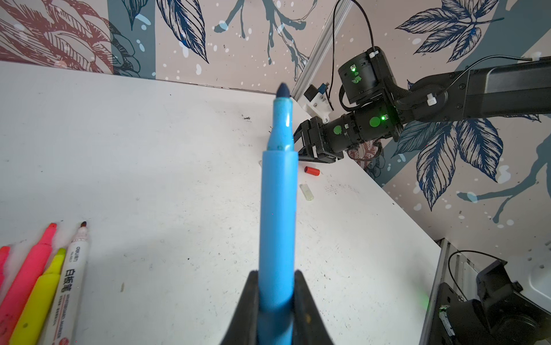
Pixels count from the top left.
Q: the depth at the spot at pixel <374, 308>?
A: Roughly 0.323m
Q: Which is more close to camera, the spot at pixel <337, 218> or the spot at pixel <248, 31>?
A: The spot at pixel <337, 218>
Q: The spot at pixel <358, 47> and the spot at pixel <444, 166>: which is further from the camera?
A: The spot at pixel <358, 47>
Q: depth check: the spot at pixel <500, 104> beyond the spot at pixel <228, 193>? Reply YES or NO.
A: NO
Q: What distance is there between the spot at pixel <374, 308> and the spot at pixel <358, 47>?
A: Roughly 0.721m
